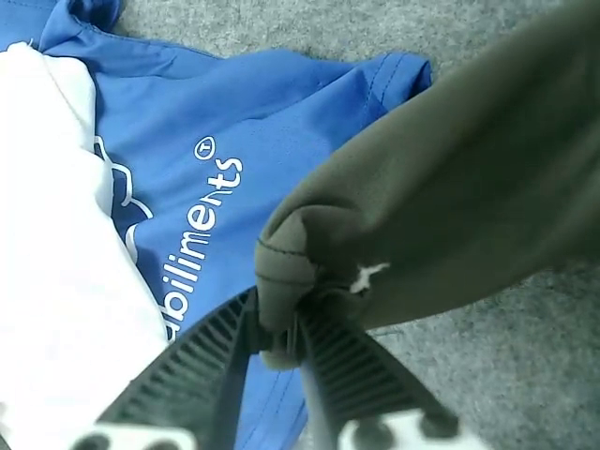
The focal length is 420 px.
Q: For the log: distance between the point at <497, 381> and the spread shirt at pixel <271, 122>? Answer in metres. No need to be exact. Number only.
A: 0.16
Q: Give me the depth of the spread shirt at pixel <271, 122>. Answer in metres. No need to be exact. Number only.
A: 0.20
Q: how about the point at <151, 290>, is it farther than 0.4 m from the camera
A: No
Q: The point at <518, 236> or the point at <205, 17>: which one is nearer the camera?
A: point at <518, 236>
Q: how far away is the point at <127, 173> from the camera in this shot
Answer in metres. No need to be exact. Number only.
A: 0.22
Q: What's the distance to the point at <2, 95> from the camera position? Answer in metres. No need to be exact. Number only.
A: 0.22
